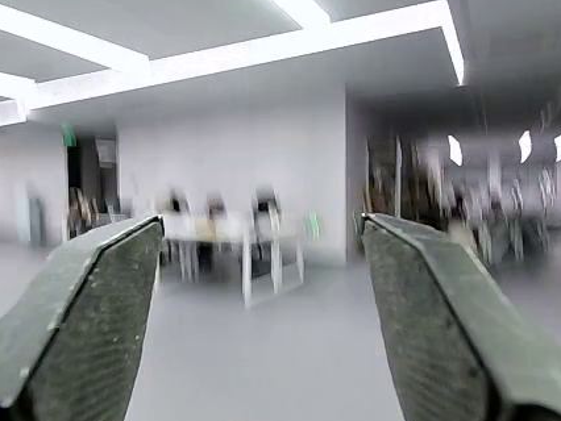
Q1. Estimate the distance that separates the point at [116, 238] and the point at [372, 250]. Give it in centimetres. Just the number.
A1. 5.8

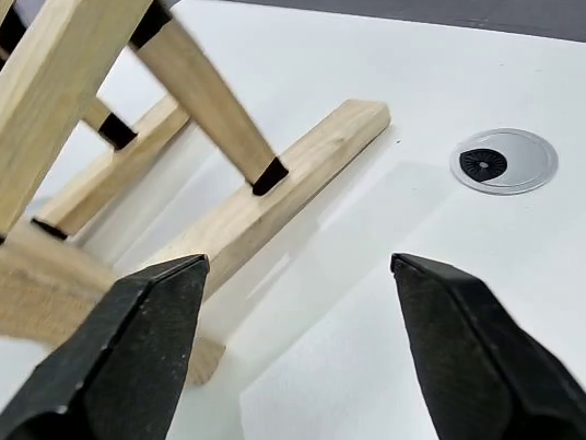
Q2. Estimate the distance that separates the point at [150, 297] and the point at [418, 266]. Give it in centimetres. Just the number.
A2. 6.4

